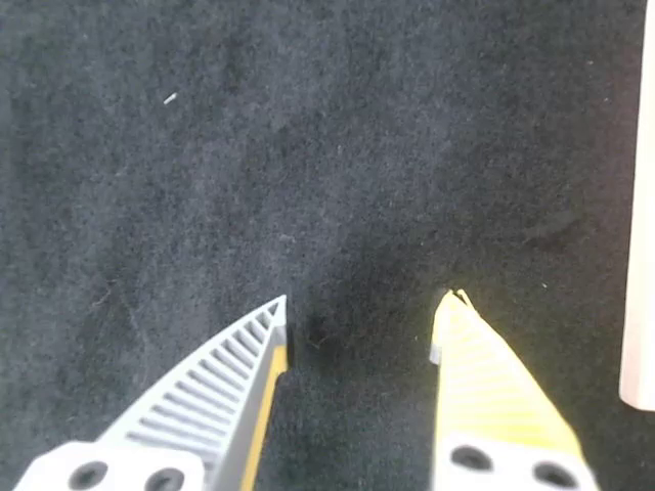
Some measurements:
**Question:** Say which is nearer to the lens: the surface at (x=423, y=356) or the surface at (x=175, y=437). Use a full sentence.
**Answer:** The surface at (x=423, y=356) and the surface at (x=175, y=437) differ in depth, and the closer of them is the surface at (x=175, y=437).

